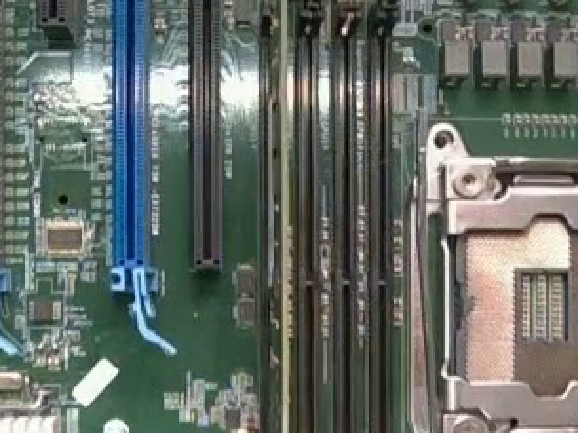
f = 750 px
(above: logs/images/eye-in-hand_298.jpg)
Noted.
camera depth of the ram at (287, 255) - 0.21 meters
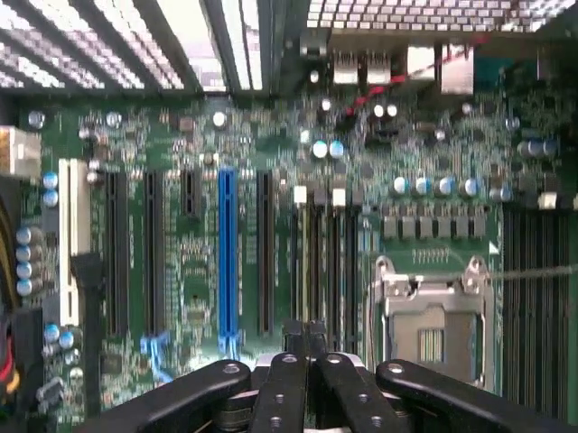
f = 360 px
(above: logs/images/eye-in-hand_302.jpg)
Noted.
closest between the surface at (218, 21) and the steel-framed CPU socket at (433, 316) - the surface at (218, 21)
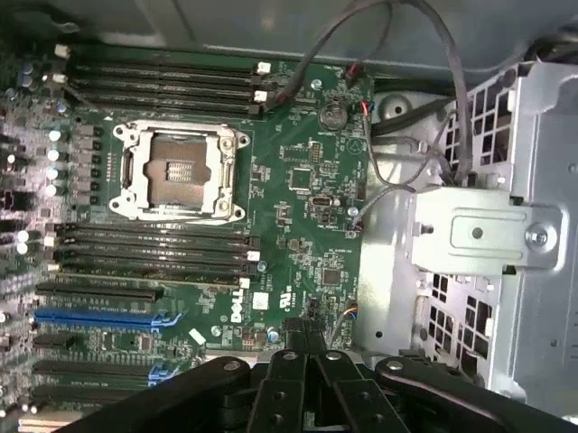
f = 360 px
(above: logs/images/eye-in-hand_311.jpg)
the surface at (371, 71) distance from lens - 0.27 meters
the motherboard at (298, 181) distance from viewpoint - 0.27 meters
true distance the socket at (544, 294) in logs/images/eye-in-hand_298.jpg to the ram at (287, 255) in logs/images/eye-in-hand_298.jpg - 0.07 meters
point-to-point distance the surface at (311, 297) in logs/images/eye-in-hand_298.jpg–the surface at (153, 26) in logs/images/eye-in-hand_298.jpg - 0.09 meters
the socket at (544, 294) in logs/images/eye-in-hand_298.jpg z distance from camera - 0.21 meters
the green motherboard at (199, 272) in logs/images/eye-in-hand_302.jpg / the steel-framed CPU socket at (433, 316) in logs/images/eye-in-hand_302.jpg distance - 0.14 meters
